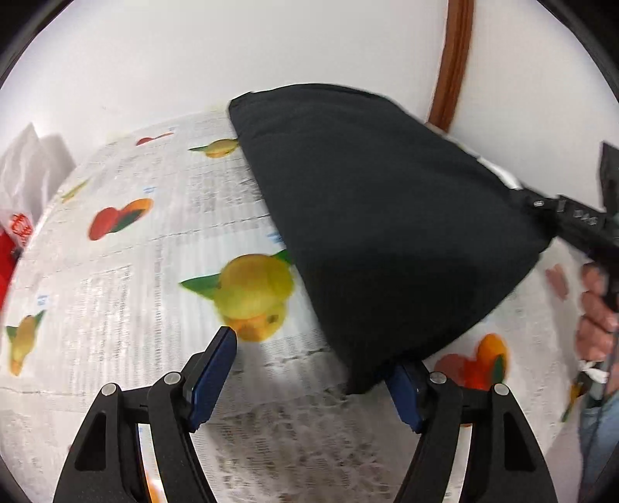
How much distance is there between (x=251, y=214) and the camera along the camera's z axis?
0.606 ft

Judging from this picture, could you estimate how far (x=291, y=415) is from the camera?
0.097 m

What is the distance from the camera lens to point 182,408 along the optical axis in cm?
6.0

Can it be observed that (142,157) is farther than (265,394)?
Yes

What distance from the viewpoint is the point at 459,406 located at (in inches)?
2.13

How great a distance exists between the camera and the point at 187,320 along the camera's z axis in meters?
0.124

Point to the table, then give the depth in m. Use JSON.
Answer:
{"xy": [116, 290], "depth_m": 0.129}

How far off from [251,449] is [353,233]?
0.131 meters

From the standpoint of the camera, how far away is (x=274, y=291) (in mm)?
138

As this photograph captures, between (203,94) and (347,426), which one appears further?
(203,94)

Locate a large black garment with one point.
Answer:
(379, 217)

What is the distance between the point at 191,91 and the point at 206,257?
1.370ft

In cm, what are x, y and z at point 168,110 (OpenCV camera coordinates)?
(-27.8, -31.9, 34.1)

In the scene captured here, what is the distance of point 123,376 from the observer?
0.310 ft

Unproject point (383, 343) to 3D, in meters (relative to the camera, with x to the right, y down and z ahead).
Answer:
(0.037, 0.036, 0.105)

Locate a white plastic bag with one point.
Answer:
(31,166)

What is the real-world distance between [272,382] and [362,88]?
0.598 metres

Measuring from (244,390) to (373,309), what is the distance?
76mm

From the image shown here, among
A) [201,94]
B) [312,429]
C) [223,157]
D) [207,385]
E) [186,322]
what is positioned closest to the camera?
[207,385]

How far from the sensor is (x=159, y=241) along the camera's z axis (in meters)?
0.161
